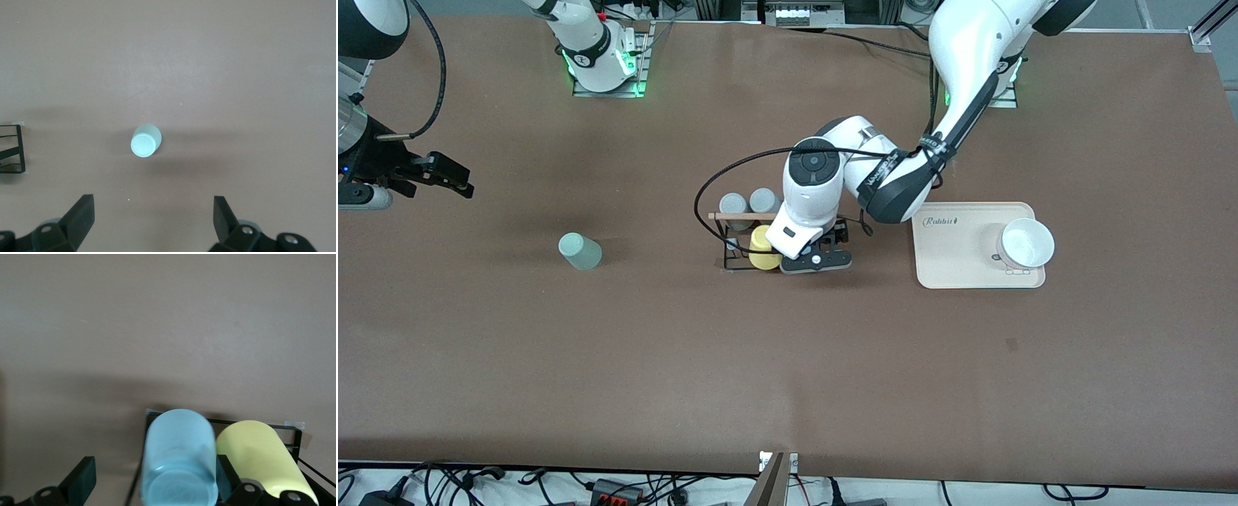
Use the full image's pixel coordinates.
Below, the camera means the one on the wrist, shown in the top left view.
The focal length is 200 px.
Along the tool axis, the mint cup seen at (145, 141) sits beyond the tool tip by 0.29 m.
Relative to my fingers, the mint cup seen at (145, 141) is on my left.
